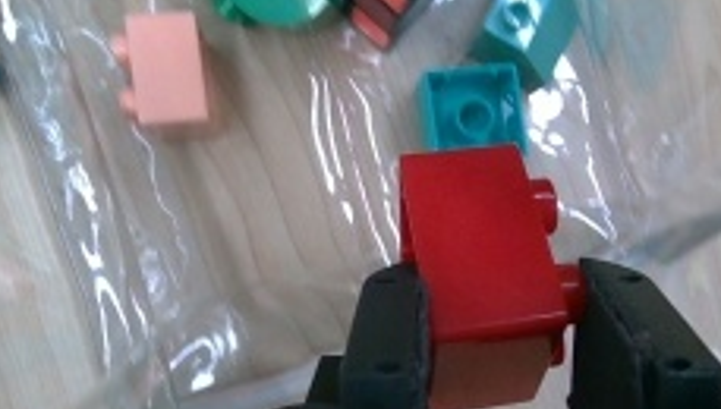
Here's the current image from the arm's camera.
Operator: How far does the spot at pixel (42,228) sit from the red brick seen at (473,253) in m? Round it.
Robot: Roughly 0.18 m
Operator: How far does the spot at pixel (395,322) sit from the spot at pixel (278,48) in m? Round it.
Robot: Roughly 0.18 m
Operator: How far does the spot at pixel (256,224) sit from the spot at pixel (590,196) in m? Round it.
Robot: Roughly 0.12 m
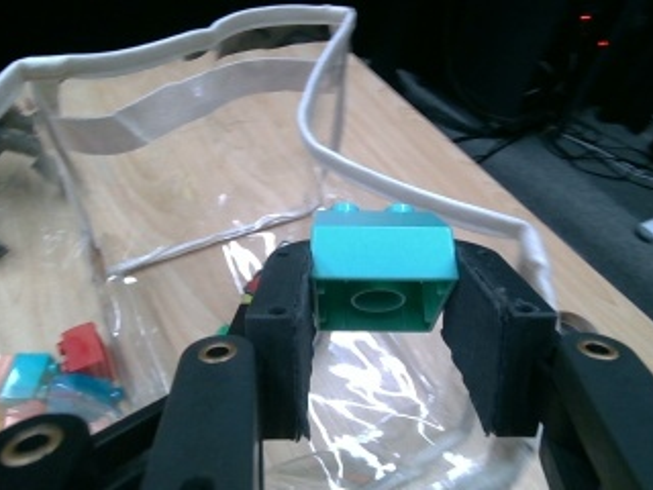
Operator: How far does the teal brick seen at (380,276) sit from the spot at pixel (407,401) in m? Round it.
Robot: Roughly 0.26 m
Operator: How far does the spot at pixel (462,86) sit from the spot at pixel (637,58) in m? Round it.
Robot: Roughly 0.79 m
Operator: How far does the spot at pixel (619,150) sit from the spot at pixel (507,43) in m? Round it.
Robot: Roughly 0.75 m
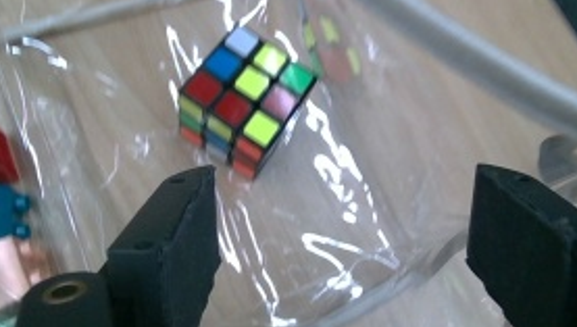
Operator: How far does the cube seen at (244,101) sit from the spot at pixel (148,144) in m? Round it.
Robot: Roughly 0.08 m
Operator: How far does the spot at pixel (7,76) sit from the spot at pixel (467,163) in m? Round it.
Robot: Roughly 0.31 m
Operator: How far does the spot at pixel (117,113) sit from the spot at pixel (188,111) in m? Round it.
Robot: Roughly 0.06 m
